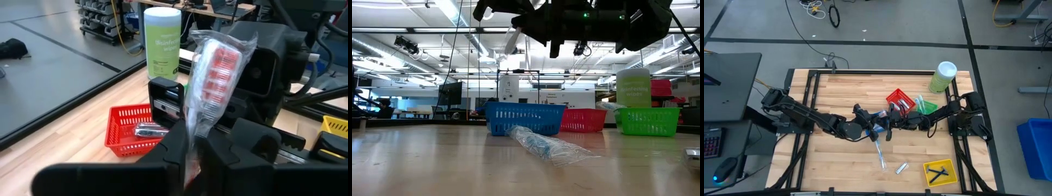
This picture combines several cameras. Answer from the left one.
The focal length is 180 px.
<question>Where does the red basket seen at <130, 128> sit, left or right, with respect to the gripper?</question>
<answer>Left!</answer>
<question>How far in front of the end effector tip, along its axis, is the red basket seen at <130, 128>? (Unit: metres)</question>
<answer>Approx. 0.278 metres.</answer>
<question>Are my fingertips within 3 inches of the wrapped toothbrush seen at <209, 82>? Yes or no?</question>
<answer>yes</answer>
